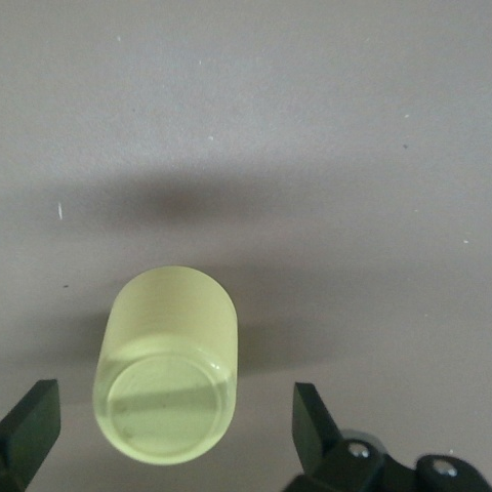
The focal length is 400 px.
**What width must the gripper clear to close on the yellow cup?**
5.5 centimeters

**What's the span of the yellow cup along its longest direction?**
9.7 centimeters

